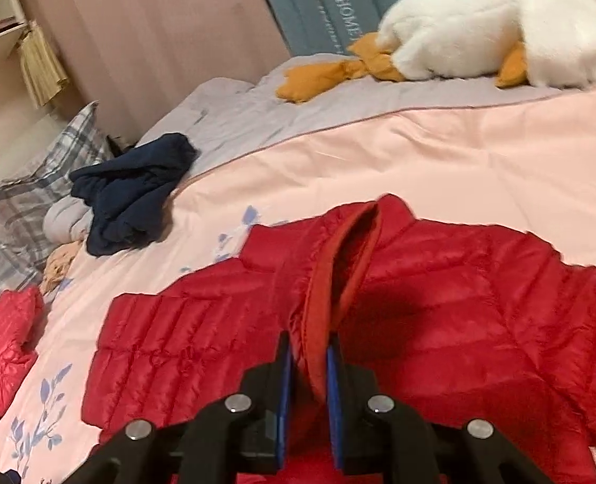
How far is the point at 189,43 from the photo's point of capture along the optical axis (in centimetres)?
107.6

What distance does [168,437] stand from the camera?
0.064 metres

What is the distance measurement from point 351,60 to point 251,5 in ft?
1.752

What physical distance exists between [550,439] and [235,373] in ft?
0.778

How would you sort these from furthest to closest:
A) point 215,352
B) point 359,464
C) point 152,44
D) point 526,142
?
point 152,44
point 526,142
point 215,352
point 359,464

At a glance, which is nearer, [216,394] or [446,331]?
[446,331]

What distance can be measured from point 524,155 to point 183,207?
0.570m

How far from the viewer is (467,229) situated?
10.29 inches

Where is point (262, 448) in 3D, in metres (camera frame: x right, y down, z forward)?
(-0.008, 0.046, 0.062)

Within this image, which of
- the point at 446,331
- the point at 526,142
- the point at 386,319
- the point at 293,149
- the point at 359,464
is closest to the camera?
the point at 359,464

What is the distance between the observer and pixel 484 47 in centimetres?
41.3

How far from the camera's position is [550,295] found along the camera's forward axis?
17.8 centimetres

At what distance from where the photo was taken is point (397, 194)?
1.293 ft

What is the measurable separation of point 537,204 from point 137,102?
4.980 feet

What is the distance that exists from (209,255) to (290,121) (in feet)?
0.984

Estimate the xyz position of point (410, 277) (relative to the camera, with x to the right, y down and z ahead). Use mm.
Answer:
(92, 29, 255)

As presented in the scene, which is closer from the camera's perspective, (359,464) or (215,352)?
(359,464)

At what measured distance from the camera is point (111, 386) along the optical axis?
0.277 m

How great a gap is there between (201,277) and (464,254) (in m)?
0.275

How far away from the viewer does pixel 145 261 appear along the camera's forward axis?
21.53 inches

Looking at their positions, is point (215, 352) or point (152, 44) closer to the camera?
point (215, 352)

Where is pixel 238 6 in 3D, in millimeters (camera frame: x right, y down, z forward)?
(-220, -861, 942)

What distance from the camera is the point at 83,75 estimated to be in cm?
116.8
